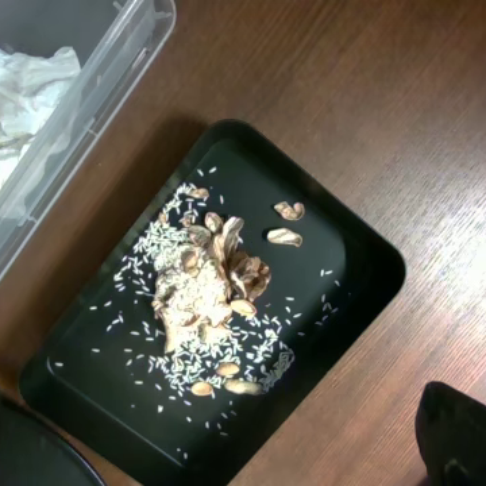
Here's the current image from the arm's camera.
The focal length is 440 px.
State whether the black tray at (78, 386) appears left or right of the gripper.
Left!
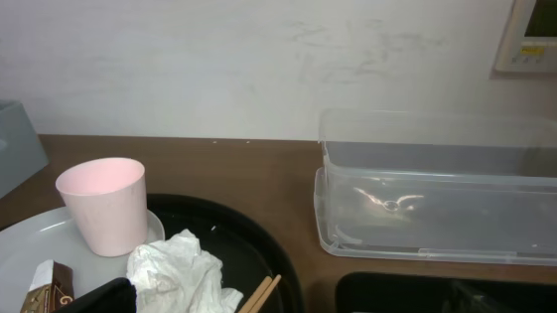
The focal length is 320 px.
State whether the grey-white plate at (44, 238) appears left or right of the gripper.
Left!
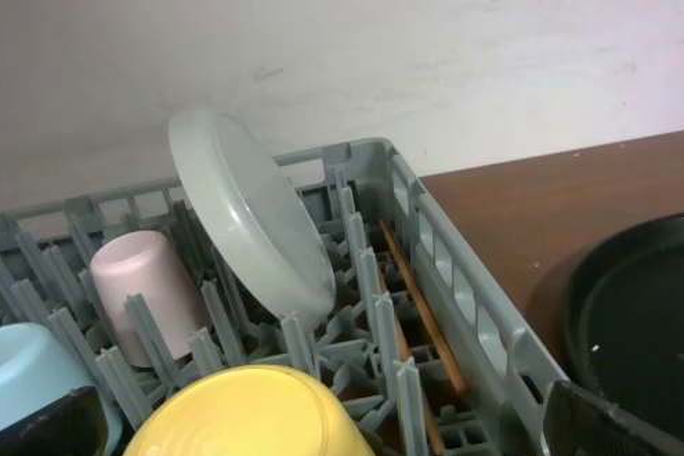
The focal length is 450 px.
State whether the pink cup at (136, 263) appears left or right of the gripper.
Left!
